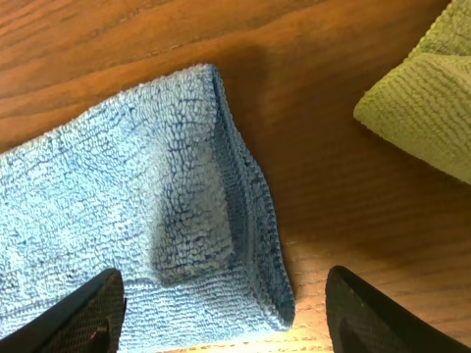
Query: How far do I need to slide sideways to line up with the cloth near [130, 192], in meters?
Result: 0.04 m left
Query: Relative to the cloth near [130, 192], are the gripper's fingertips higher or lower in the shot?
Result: lower
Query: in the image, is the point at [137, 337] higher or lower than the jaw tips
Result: lower
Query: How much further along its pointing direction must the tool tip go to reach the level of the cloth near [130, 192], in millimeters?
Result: 51 mm
